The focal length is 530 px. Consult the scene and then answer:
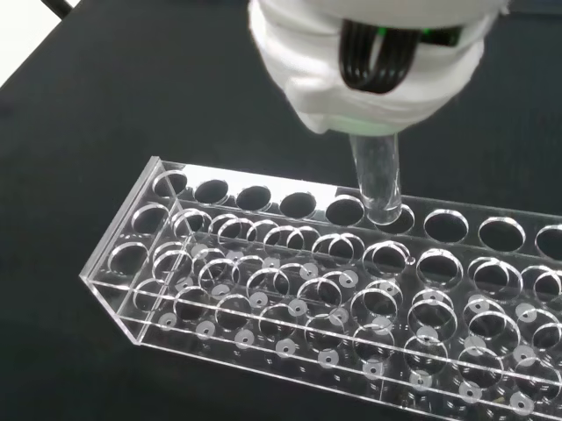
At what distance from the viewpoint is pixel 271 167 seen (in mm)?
376

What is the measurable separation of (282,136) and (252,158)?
0.096 feet

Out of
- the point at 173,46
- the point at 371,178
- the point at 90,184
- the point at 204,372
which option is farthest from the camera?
the point at 173,46

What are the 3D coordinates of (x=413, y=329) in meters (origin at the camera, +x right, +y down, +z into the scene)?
(0.060, 0.055, 0.251)

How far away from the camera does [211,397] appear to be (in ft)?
0.920

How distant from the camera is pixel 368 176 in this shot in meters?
0.208

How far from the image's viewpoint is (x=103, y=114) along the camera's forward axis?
43.6cm

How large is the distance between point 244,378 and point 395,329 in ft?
0.286

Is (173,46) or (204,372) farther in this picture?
(173,46)

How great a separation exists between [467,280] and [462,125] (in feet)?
0.559

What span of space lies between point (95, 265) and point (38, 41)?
401 millimetres

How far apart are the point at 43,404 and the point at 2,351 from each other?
0.154 feet

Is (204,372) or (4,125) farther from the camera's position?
(4,125)

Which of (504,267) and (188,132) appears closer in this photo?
(504,267)

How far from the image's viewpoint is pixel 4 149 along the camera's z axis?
423mm

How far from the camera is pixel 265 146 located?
39.0 centimetres

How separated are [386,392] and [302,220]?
0.319ft

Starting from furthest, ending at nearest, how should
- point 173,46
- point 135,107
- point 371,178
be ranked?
point 173,46 > point 135,107 > point 371,178

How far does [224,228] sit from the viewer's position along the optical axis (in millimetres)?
274

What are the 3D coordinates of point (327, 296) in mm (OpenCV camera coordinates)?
(23, 43, 273)

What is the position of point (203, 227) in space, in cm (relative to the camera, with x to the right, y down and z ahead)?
(-4.1, 0.8, 27.6)

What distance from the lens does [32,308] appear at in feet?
1.077

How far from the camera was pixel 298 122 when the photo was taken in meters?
0.401
